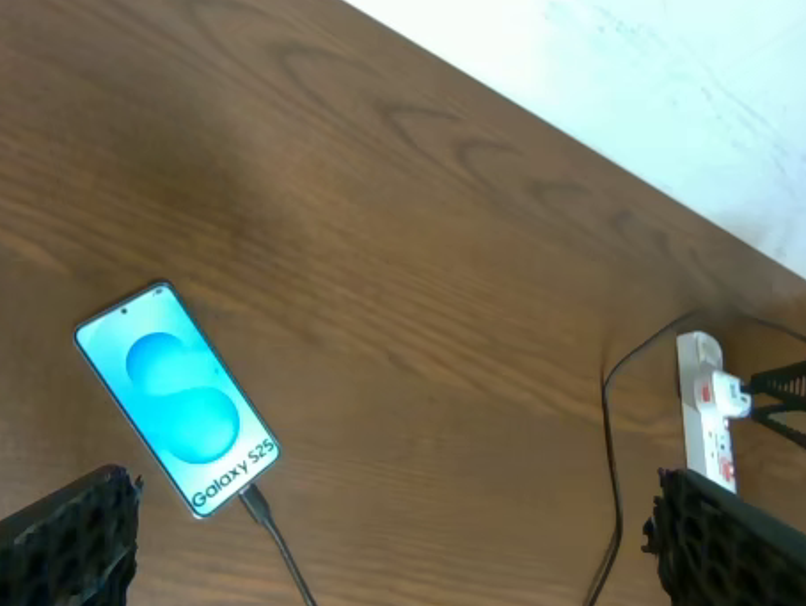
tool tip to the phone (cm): 31.5
